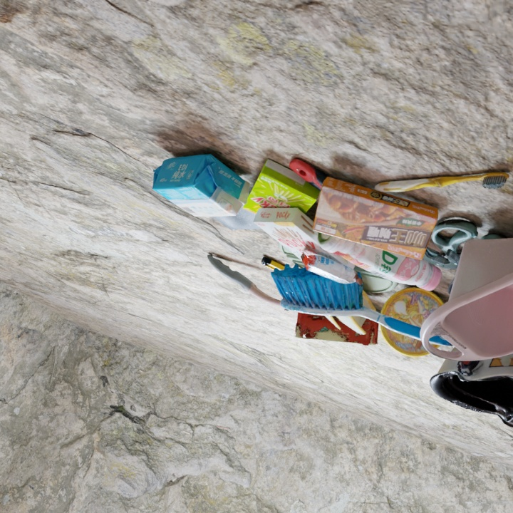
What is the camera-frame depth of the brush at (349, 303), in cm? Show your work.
Opposite edges: (280, 292), (419, 327)
True size across the view ≈ 23.5 cm
Size in the image = √((419 − 280)² + (327 − 292)²) = 143 px
Focal length ≈ 650 px
Distance from the camera = focal length × true size ÷ size in the image = 650 × 23.5 ÷ 143 = 106.8 cm
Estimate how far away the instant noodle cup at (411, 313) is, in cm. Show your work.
Opposite edges: (411, 287), (411, 356)
True size across the view ≈ 12.4 cm
Size in the image = 356 − 287 = 69 px
Distance from the camera = focal length × true size ÷ size in the image = 650 × 12.4 ÷ 69 = 116.8 cm
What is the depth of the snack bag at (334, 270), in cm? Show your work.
Opposite edges: (301, 258), (358, 279)
True size across the view ≈ 9.2 cm
Size in the image = √((358 − 301)² + (279 − 258)²) = 61 px
Distance from the camera = focal length × true size ÷ size in the image = 650 × 9.2 ÷ 61 = 98.0 cm
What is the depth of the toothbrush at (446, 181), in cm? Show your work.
Opposite edges: (375, 185), (506, 180)
True size across the view ≈ 15.5 cm
Size in the image = √((506 − 375)² + (185 − 180)²) = 131 px
Distance from the camera = focal length × true size ÷ size in the image = 650 × 15.5 ÷ 131 = 76.9 cm
